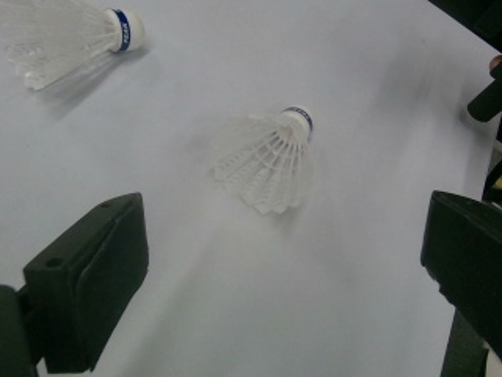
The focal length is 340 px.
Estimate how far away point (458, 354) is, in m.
0.22
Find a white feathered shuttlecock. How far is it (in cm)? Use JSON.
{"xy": [264, 168], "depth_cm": 23.3}
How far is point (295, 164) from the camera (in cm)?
24.1
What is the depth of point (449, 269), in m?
0.08
